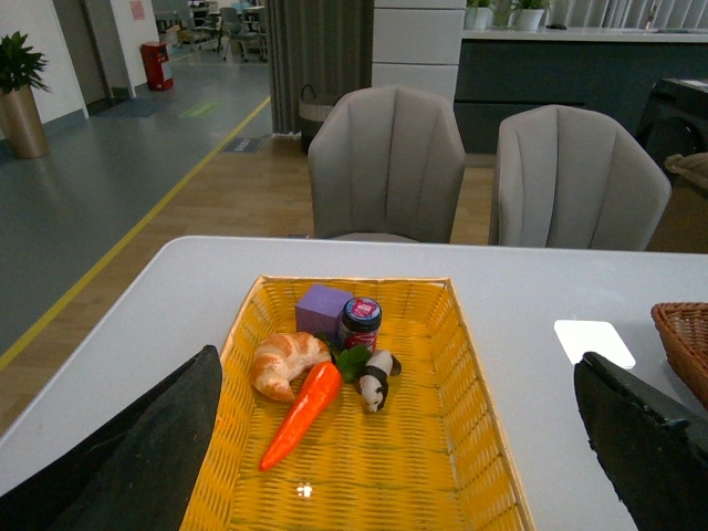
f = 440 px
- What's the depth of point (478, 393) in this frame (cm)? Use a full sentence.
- Looking through the camera, point (478, 393) is about 45.7 centimetres away.
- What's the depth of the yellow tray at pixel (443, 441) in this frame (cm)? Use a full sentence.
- Looking through the camera, the yellow tray at pixel (443, 441) is about 47.0 centimetres away.
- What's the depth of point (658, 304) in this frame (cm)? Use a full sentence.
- Looking through the camera, point (658, 304) is about 59.5 centimetres away.
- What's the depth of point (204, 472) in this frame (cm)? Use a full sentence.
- Looking through the camera, point (204, 472) is about 38.6 centimetres away.
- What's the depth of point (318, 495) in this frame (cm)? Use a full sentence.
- Looking through the camera, point (318, 495) is about 41.8 centimetres away.
